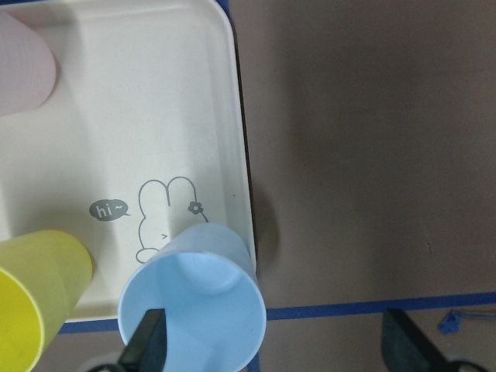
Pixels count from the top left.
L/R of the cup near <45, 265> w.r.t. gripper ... Left
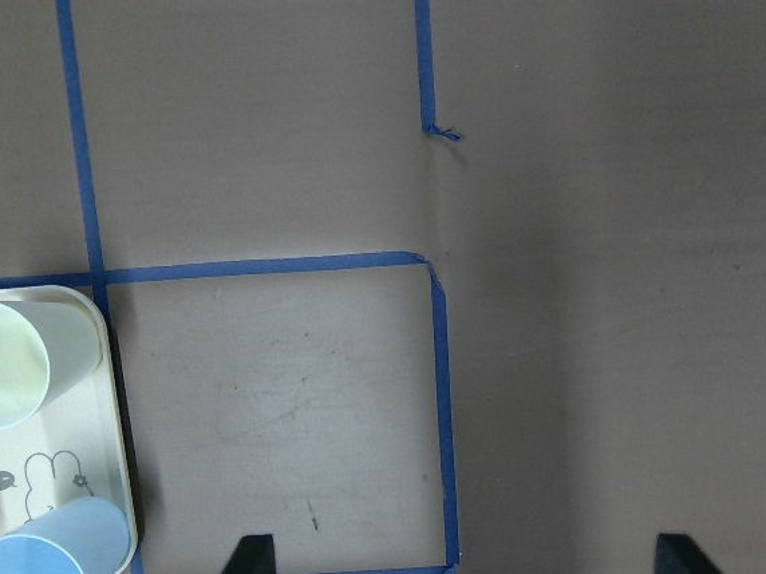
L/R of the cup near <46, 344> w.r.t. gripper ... Left
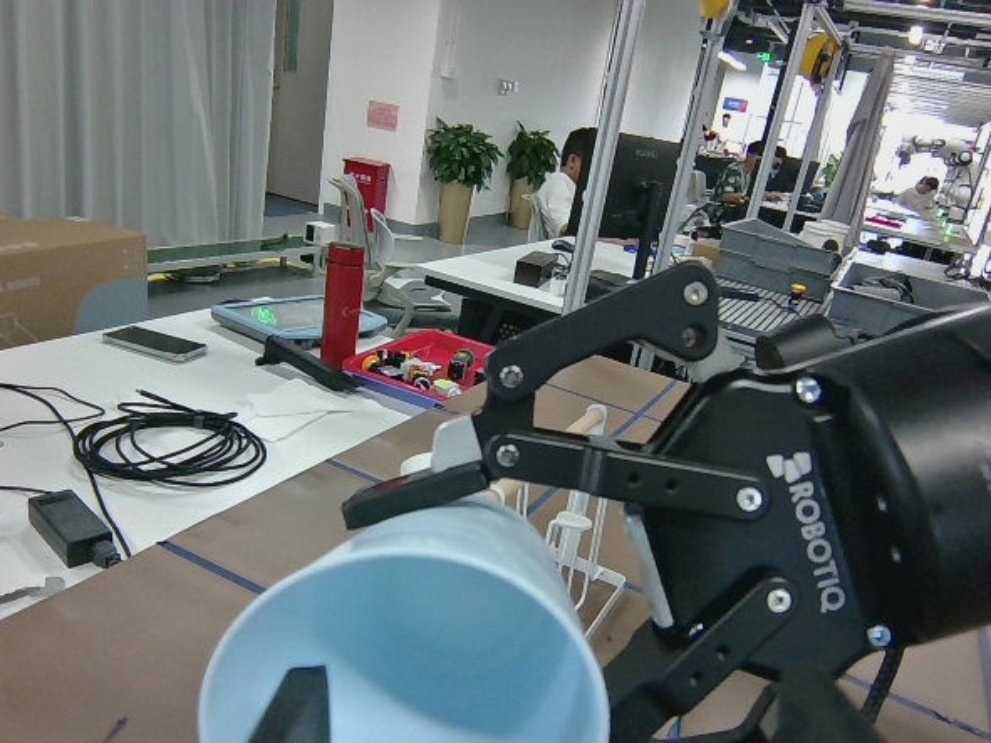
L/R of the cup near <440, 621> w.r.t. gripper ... Left
